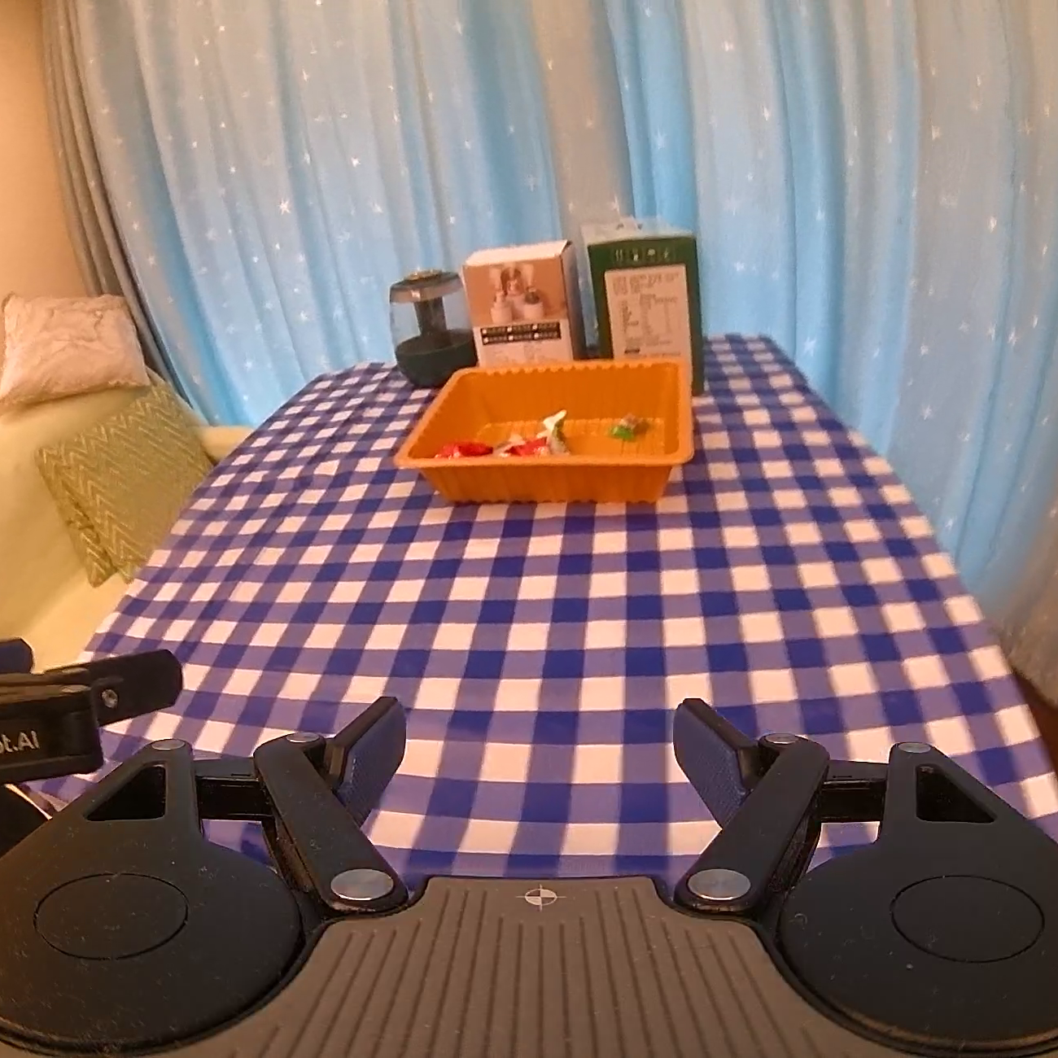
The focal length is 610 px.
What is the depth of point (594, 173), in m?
0.79
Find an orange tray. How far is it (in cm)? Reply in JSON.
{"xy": [484, 405], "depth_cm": 70.4}
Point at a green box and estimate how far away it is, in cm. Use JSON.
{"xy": [643, 262], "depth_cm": 62.4}
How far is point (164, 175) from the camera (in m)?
1.10
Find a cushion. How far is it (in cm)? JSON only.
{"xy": [63, 347], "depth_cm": 112.6}
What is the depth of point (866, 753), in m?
0.31
